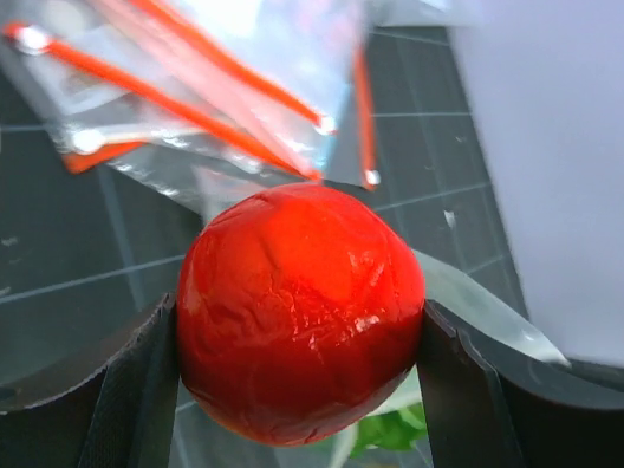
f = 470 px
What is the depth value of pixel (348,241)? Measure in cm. 12.4
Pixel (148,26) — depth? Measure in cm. 37.0
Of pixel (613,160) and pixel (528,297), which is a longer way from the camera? pixel (528,297)
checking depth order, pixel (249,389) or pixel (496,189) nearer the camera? pixel (249,389)
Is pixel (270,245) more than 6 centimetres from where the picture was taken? yes
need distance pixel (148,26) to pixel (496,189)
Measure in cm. 54.1
